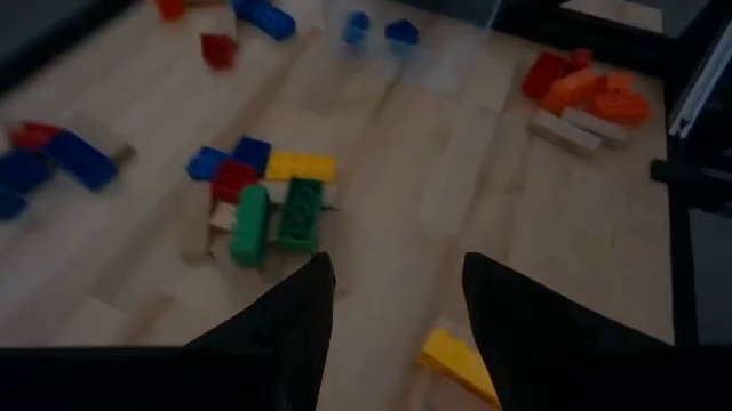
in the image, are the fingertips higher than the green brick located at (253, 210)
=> no
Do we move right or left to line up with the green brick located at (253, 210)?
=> left
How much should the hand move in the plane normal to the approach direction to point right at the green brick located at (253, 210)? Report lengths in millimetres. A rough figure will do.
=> left: 105 mm, down: 50 mm
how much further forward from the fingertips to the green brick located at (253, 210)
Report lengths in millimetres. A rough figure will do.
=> 189 mm
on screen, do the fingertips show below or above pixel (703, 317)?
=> above
